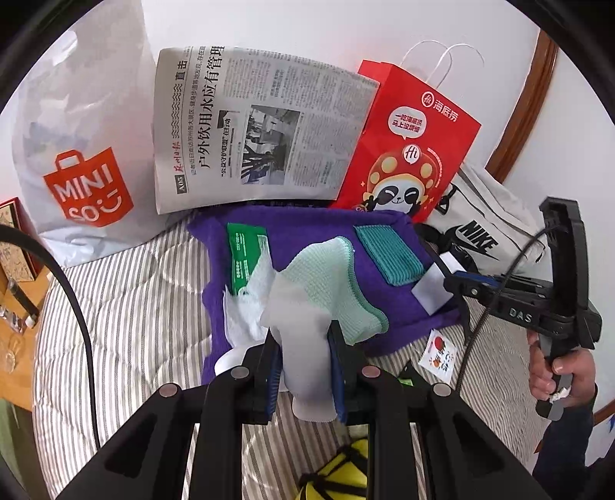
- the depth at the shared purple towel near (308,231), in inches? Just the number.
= 13.6
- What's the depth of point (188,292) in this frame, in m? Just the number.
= 0.243
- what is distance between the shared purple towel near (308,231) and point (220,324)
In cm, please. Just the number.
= 20.0
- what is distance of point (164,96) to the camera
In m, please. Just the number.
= 0.166
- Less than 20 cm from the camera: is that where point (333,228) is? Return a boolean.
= false
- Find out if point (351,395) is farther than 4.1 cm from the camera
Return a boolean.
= true
